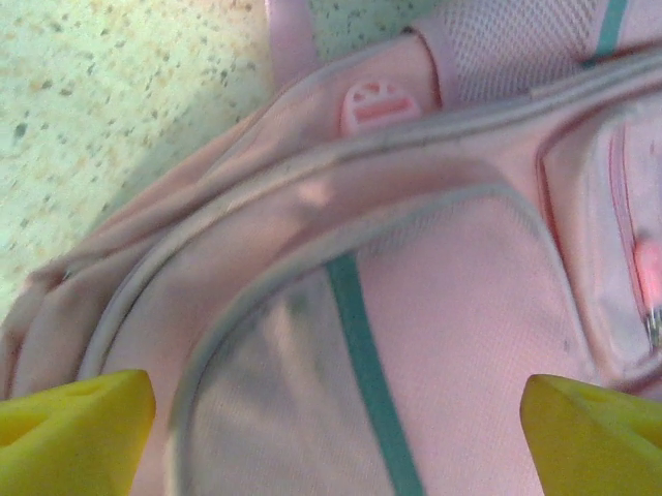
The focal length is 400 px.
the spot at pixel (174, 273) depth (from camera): 5 in
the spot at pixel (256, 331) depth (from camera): 5 in
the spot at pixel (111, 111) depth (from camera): 6 in
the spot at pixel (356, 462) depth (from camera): 5 in
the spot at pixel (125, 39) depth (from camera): 6 in
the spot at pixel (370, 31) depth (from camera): 7 in
